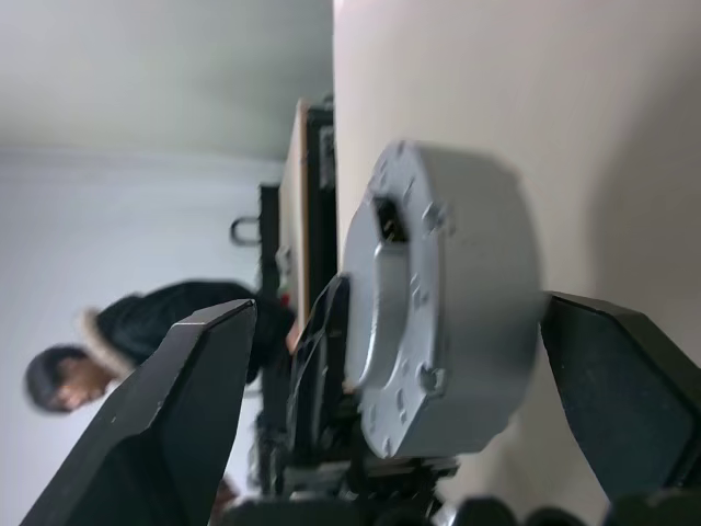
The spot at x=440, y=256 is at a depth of 0.083 m.
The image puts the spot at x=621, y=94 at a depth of 0.150 m.
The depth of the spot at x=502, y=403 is 0.094 m.
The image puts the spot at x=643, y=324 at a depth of 0.075 m.
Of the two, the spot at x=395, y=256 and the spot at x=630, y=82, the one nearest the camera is the spot at x=395, y=256.
